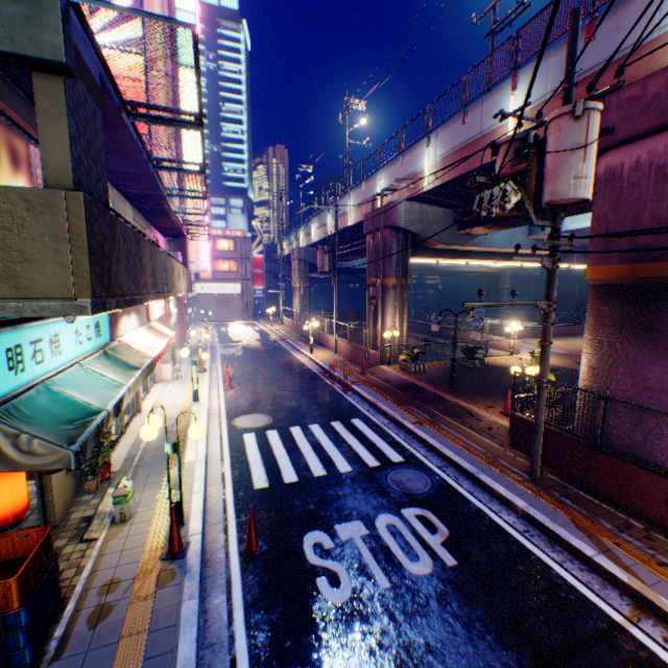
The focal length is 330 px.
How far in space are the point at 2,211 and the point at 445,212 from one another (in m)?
19.5

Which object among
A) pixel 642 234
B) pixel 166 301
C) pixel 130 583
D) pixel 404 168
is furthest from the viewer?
pixel 404 168

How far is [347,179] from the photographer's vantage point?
27969 millimetres

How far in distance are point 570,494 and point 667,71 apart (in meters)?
9.35

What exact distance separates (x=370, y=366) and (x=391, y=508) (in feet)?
37.9

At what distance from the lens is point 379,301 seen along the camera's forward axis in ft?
64.6

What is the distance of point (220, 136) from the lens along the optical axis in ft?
230

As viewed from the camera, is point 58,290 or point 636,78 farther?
point 636,78

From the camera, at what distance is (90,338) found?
6172 millimetres

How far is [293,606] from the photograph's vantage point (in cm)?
496

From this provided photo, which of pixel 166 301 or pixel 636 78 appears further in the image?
pixel 166 301

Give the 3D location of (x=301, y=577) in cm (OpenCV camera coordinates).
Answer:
(-54, 399, 547)

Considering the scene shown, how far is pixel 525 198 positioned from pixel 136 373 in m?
8.72

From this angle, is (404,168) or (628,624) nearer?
(628,624)

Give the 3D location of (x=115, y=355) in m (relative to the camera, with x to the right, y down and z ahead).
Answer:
(-4.56, 0.45, 6.97)

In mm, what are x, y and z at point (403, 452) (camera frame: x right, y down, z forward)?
(2012, 3433, 9680)

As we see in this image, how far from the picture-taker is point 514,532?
21.3 feet

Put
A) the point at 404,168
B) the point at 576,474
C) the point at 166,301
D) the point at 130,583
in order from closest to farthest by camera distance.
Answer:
the point at 130,583 → the point at 576,474 → the point at 166,301 → the point at 404,168

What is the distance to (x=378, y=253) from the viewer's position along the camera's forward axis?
20062 millimetres

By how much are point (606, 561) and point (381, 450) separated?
529cm

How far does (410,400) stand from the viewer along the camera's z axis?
44.6 feet

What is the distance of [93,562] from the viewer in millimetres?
5500

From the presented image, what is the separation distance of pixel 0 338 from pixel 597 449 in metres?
10.4
